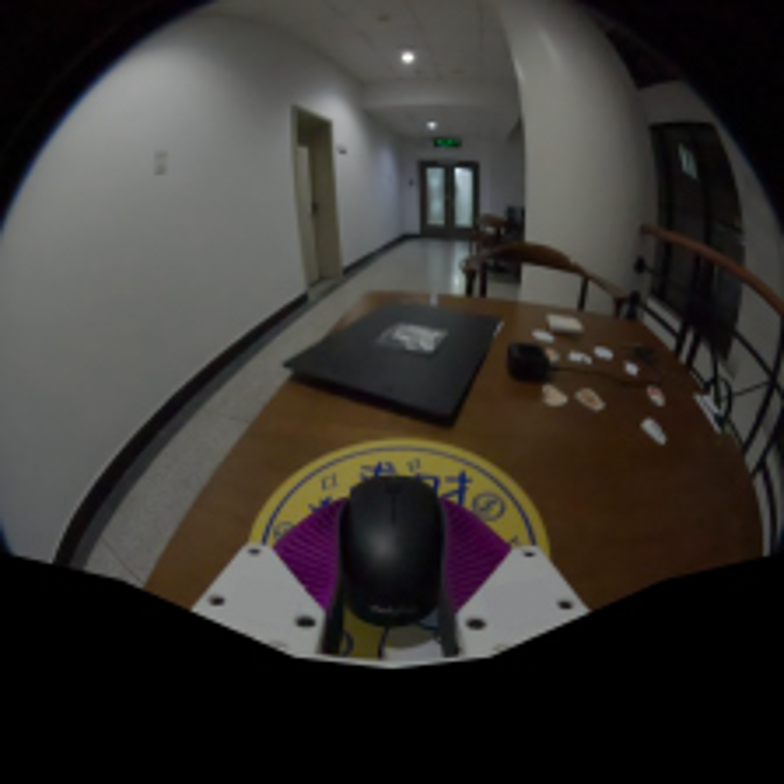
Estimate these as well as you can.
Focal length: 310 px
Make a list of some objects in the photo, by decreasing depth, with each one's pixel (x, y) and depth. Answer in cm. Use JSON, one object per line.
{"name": "wooden chair", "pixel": [523, 253], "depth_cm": 112.4}
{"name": "small white paper piece", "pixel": [558, 323], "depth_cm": 48.4}
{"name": "clear plastic packet", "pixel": [407, 334], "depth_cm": 44.9}
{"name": "black laptop", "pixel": [425, 362], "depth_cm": 38.6}
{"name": "black power adapter", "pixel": [523, 362], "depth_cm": 35.5}
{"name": "small white paper piece", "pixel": [551, 393], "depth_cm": 34.2}
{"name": "small white paper piece", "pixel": [586, 397], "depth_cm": 33.3}
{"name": "round yellow mouse pad", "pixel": [470, 481], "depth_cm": 24.2}

